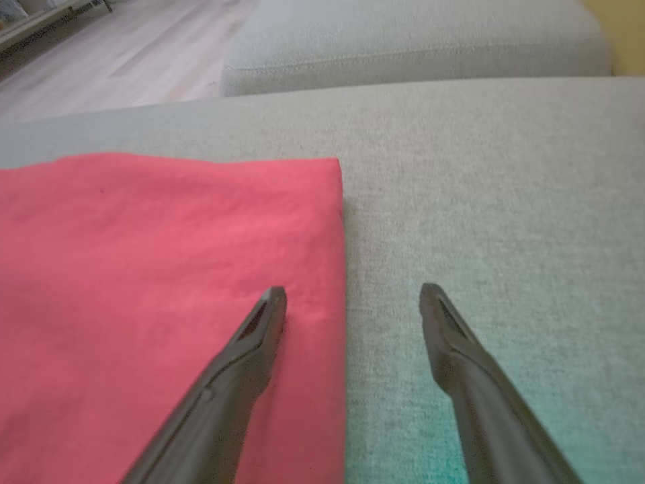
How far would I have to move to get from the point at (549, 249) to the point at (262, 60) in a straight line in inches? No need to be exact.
18 inches
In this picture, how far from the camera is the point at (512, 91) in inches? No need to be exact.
10 inches
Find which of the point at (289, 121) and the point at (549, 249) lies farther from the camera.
the point at (289, 121)
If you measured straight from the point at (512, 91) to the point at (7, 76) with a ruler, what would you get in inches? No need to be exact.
100 inches
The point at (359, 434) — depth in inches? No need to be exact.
4 inches
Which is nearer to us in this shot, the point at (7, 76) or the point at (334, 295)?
the point at (334, 295)
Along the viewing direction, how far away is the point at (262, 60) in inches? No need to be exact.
18 inches
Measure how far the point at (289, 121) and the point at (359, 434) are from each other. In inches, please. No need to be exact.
9 inches
